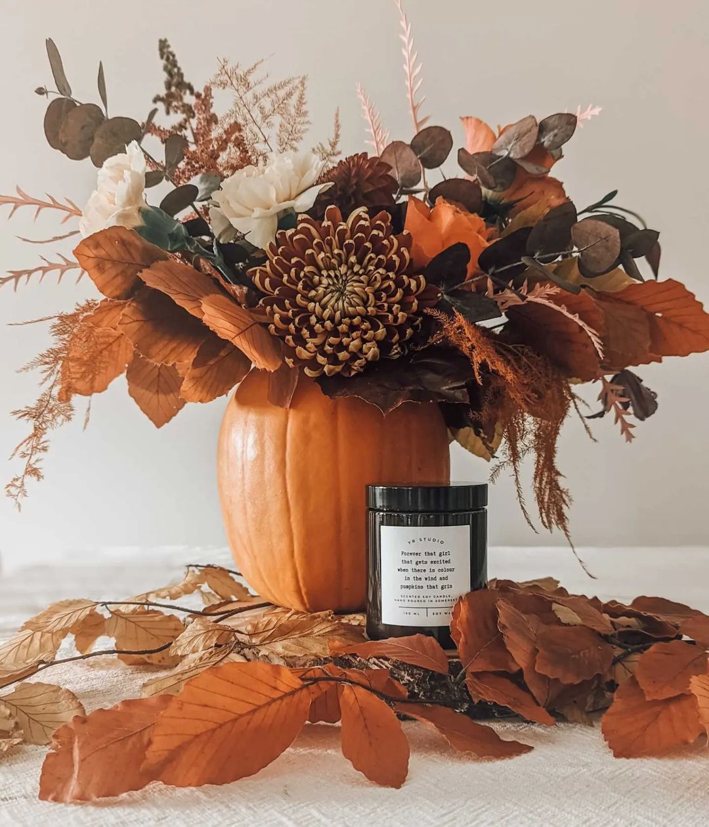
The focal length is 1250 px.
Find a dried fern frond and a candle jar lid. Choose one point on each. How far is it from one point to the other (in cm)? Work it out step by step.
Dried fern frond: at (46, 401), depth ≈ 83.1 cm
Candle jar lid: at (428, 497), depth ≈ 72.8 cm
Offset across the image ≈ 25.4 cm
Depth offset = 83.1 - 72.8 = 10.3 cm
Total distance = √(offset across the image² + depth offset²) = √(25.4² + 10.3²) = 27.4 cm
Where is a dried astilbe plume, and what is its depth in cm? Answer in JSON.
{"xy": [520, 411], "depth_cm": 79.1}
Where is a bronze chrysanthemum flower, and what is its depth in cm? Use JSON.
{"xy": [341, 293], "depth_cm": 76.6}
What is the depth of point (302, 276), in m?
0.77
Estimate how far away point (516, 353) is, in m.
0.78
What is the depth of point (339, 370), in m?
0.78
